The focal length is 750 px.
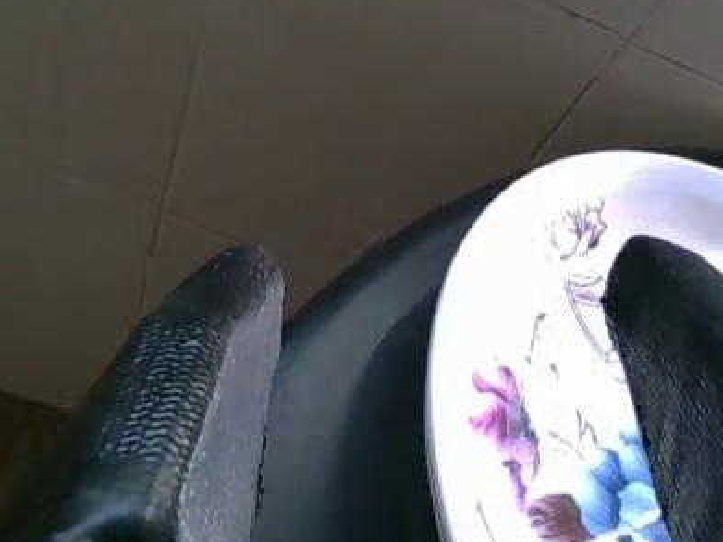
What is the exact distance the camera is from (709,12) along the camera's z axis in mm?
309

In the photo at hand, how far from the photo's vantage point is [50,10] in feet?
1.263

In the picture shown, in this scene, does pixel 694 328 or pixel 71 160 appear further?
pixel 71 160

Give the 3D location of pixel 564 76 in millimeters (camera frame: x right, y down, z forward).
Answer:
(98, -93, 352)

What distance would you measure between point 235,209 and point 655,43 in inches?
11.09

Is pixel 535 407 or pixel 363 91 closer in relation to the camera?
pixel 535 407

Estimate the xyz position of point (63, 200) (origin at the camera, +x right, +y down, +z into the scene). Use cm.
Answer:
(-20.7, -4.9, 52.3)

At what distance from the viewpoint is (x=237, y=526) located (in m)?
0.076

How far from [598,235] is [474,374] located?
0.265ft

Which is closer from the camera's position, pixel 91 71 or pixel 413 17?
pixel 413 17

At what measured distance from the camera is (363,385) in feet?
0.594

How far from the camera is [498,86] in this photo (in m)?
0.365

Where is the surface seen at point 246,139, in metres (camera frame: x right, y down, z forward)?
(-0.068, -0.078, 0.440)

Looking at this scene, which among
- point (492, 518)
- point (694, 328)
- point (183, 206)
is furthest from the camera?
point (183, 206)

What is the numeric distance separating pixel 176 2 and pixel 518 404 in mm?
283

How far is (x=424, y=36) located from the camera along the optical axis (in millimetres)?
352

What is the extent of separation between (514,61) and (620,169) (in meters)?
0.145

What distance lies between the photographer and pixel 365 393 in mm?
180

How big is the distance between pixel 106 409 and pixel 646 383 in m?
0.061

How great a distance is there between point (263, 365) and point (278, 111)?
1.133 ft

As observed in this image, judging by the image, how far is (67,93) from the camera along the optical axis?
0.435 m

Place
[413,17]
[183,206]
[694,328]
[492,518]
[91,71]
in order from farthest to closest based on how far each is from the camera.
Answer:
[183,206] → [91,71] → [413,17] → [492,518] → [694,328]

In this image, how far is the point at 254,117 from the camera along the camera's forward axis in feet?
1.386
